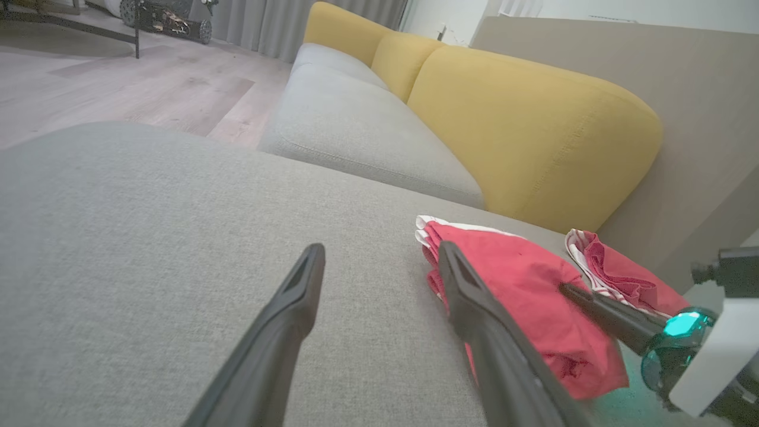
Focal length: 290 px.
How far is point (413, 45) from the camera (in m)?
1.684
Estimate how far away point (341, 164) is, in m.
0.613
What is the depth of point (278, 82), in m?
2.350
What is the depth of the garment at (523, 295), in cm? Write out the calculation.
Real size: about 20.6 cm
Endpoints: (424, 225), (624, 367)
Apparent size = sqrt((624 - 424)^2 + (367 - 225)^2) = 245 px
Distance from the camera = focal length * real size / apparent size = 290 * 20.6 / 245 = 24.4 cm
